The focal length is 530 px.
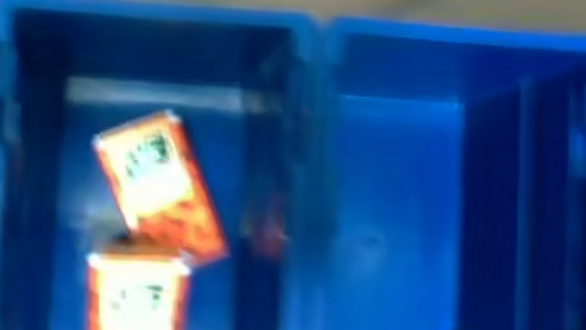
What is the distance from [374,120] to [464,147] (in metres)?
0.043

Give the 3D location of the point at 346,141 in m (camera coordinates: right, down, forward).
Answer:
(0.023, -0.011, 0.248)

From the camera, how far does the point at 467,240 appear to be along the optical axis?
0.825ft

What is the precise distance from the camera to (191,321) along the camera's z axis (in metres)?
0.226

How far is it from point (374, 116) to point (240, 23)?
0.107 metres

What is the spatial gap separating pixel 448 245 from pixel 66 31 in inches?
7.45

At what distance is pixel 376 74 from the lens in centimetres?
21.8

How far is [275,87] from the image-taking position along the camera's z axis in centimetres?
18.3

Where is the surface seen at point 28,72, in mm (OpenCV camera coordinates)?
(-96, -34, 179)

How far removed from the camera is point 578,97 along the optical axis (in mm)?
196

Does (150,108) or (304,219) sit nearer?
(304,219)

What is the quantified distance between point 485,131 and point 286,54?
11.4cm

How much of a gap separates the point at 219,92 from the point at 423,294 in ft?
0.426

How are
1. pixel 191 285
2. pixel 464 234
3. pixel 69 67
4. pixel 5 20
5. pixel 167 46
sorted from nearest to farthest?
1. pixel 5 20
2. pixel 167 46
3. pixel 69 67
4. pixel 191 285
5. pixel 464 234

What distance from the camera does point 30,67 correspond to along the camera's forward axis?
0.187m

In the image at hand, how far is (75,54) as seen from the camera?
0.621 ft

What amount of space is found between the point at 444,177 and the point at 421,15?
0.078 metres

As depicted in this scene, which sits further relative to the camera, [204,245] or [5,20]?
[204,245]

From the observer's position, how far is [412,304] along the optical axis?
25.2 cm

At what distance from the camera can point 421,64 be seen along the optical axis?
0.665 ft

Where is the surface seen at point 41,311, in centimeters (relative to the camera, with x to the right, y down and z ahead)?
(-10.0, 5.9, 19.7)

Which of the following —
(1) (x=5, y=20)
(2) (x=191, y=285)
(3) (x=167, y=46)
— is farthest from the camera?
(2) (x=191, y=285)

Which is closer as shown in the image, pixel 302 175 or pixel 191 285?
pixel 302 175
